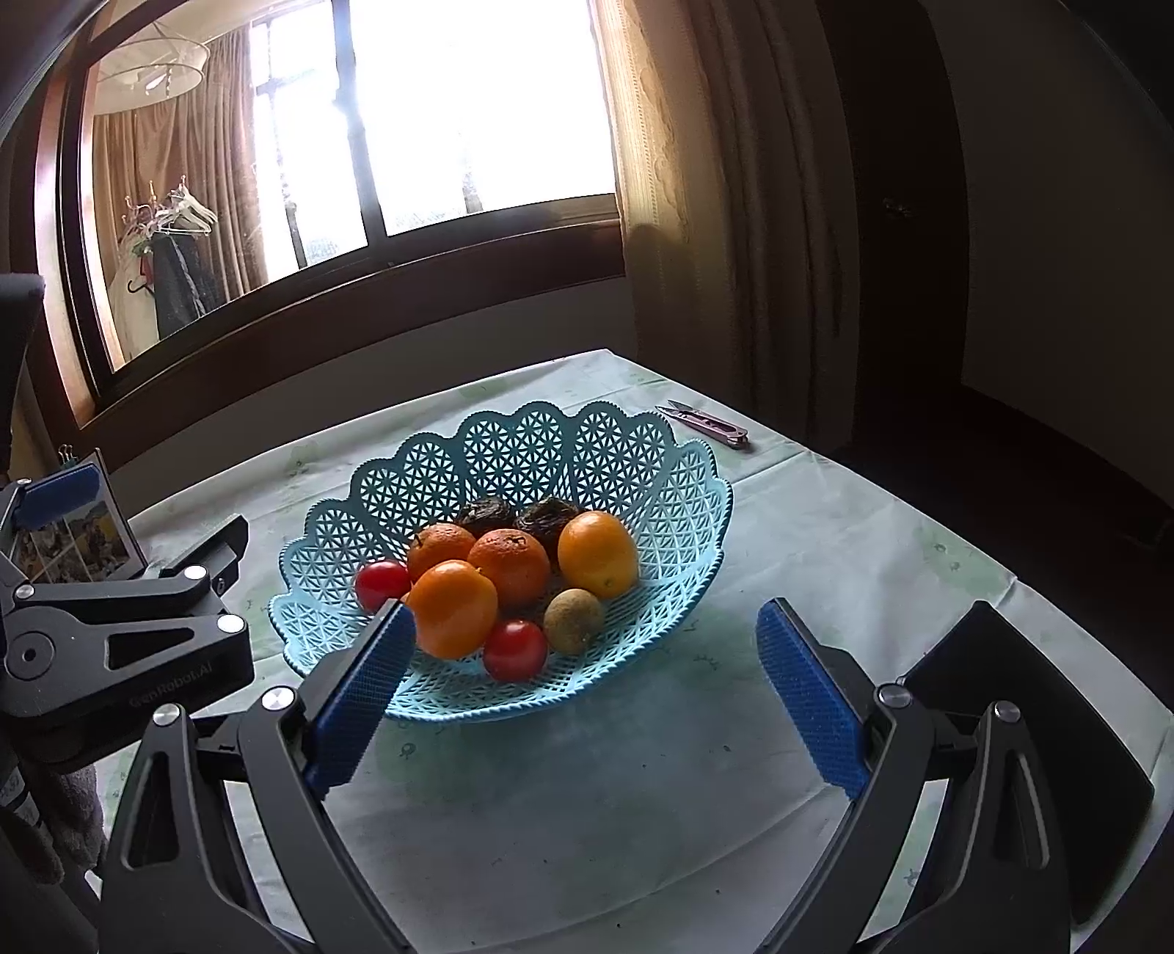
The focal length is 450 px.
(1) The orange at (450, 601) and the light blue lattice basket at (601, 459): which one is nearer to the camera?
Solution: The orange
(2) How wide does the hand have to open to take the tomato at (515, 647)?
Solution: 25 millimeters
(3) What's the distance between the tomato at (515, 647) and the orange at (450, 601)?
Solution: 30 millimeters
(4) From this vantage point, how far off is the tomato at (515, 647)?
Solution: 164 millimeters
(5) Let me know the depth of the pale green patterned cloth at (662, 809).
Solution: 117 millimeters
